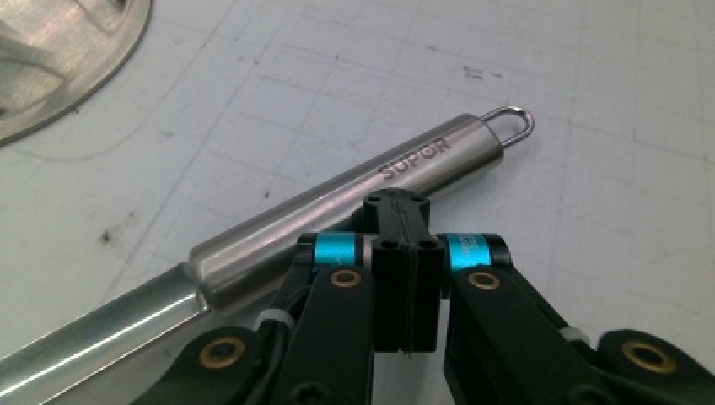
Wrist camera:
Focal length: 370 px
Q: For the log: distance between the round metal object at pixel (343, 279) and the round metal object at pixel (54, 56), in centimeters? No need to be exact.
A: 16
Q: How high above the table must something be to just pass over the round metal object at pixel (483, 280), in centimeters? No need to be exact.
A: 4
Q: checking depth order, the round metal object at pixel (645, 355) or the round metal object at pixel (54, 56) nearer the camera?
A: round metal object at pixel (645, 355)
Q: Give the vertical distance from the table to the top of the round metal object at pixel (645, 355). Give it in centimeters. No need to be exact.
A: 5
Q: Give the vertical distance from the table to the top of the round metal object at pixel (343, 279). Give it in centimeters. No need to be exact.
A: 4
